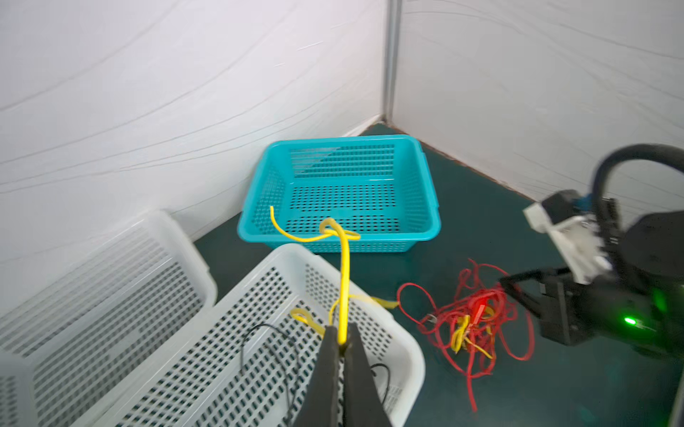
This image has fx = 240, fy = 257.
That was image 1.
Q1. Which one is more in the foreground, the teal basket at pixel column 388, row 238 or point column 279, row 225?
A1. teal basket at pixel column 388, row 238

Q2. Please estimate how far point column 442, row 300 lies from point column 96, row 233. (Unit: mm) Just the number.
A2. 620

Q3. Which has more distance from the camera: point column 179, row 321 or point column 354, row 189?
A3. point column 354, row 189

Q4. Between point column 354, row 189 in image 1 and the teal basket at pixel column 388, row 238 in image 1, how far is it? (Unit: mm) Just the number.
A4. 233

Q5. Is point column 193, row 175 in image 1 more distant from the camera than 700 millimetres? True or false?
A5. False

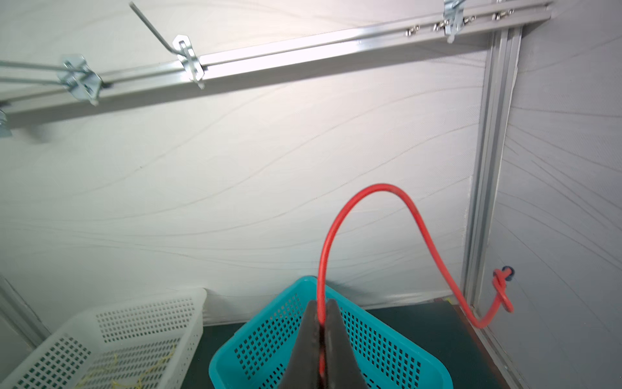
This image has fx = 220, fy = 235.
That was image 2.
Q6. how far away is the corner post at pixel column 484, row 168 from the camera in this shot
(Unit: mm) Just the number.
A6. 446

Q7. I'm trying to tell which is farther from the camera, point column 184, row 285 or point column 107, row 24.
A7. point column 184, row 285

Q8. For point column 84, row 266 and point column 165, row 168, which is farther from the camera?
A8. point column 84, row 266

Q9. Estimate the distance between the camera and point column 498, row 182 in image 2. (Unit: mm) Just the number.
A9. 446

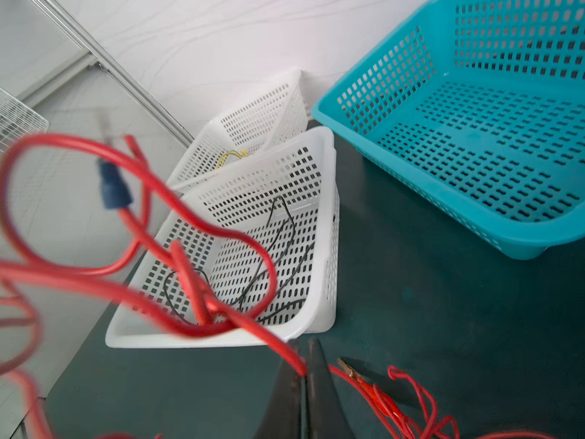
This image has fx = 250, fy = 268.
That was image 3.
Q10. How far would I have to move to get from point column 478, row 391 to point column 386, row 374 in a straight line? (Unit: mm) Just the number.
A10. 72

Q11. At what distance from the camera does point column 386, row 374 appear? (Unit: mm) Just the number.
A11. 234

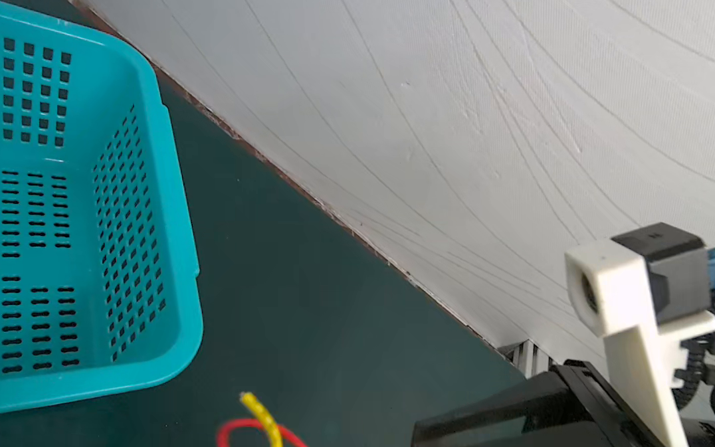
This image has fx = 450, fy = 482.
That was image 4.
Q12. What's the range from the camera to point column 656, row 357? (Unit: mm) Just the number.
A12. 158

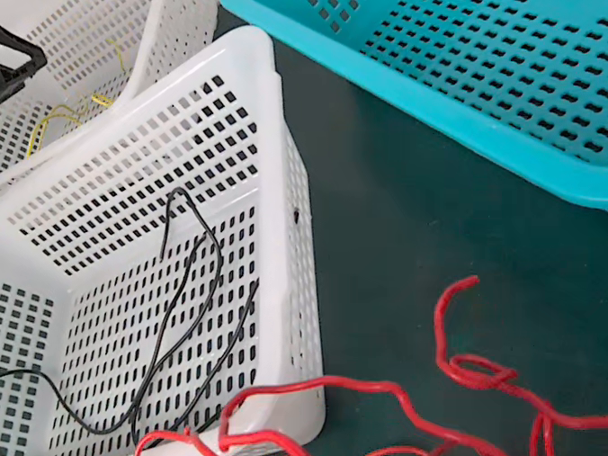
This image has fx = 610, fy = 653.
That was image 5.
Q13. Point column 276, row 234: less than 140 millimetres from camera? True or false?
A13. False

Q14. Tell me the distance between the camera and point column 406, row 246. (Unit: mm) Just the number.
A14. 386

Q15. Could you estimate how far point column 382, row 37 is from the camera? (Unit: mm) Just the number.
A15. 489

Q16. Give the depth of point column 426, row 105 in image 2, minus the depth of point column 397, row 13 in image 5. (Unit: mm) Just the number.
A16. -71

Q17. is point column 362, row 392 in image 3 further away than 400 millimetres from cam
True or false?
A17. False

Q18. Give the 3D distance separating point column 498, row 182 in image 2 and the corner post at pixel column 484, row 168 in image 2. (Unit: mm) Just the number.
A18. 40

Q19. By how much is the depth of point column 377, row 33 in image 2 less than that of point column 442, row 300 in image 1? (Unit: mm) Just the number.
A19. 96

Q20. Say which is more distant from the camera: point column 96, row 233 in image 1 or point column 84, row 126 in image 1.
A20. point column 96, row 233 in image 1

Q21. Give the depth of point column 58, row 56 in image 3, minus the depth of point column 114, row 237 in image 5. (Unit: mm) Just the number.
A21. 83

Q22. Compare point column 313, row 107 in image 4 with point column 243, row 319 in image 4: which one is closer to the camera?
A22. point column 243, row 319 in image 4

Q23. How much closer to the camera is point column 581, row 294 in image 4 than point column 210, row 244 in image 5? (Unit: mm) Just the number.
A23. 302

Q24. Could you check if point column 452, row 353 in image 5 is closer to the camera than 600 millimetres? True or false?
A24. True

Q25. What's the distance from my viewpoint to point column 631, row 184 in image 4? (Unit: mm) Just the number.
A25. 454

